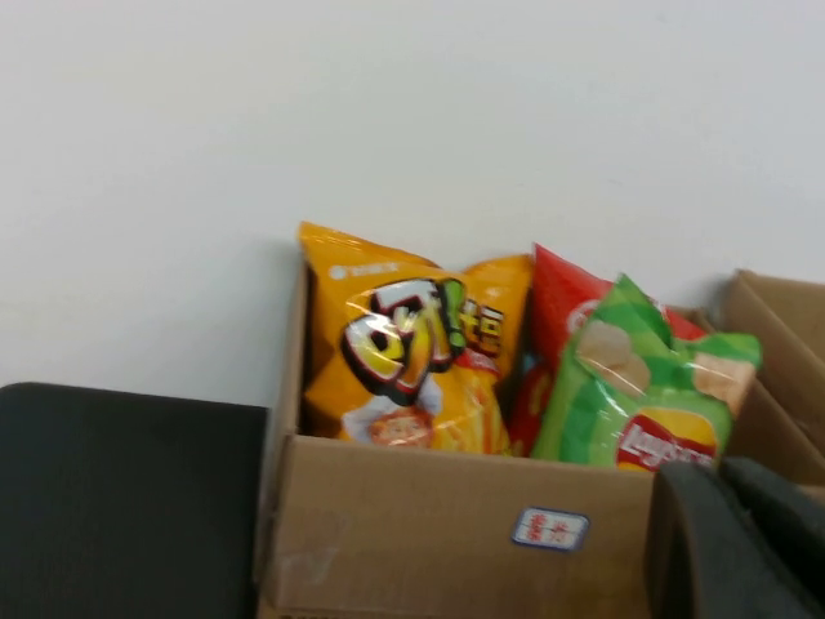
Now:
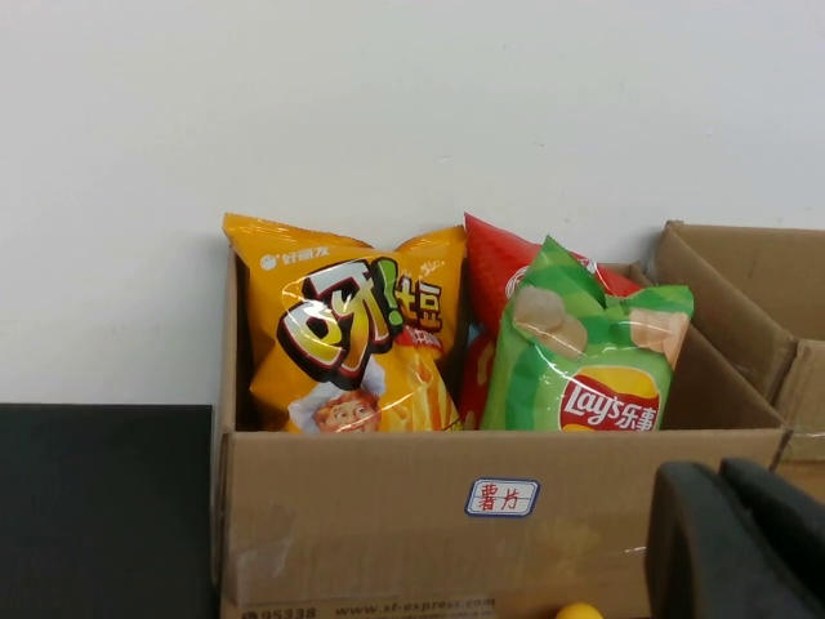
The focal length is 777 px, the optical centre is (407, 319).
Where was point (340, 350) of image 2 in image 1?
[400, 365]
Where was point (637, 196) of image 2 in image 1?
[708, 242]
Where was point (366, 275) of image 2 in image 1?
[432, 294]
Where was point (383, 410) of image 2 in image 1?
[437, 429]
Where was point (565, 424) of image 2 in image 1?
[620, 462]
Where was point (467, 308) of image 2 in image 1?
[526, 337]
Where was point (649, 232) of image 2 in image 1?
[716, 279]
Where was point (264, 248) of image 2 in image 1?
[335, 258]
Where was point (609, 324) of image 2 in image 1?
[672, 366]
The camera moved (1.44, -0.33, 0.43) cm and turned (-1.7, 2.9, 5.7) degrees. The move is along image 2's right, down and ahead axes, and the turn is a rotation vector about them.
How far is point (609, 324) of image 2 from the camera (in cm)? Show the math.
Same point in image 1: (672, 366)
Lens distortion: small
Corrected for the turn = (672, 366) rotated by (1.7, -2.9, -5.7) degrees = (631, 318)
Parallax in x = 631 - 609 = 22 px
Pixels from centre = 631 - 407 = 224 px
Depth = (focal length * move right - pixels from centre * move ahead) / parallax = (777 * 1.44 - 224 * 0.43) / 22 = (1118.88 - 96.32) / 22 = 1022.56 / 22 = 46.5 cm
